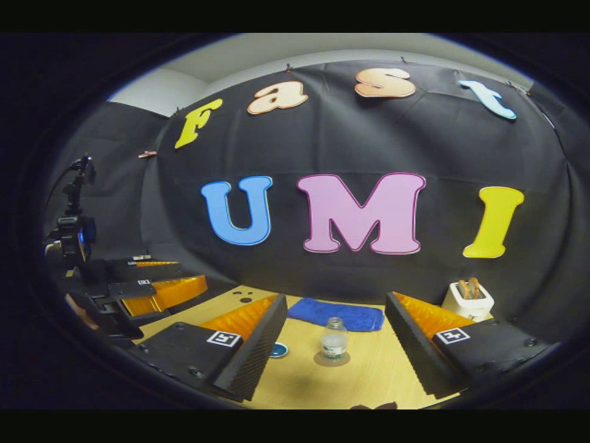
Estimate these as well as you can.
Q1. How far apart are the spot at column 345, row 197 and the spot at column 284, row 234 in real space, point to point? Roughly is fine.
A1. 11 inches

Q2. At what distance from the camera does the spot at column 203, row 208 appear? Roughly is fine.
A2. 28 inches

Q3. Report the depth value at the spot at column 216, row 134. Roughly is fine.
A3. 26 inches

